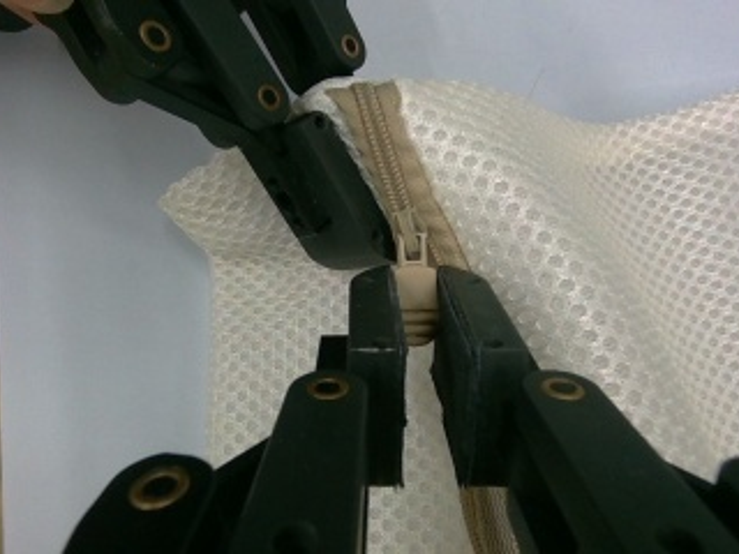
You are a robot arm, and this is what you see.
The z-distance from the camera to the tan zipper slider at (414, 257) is 10.0 cm.
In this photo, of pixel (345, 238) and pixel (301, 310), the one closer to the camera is pixel (345, 238).
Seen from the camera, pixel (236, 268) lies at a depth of 15.5 cm.
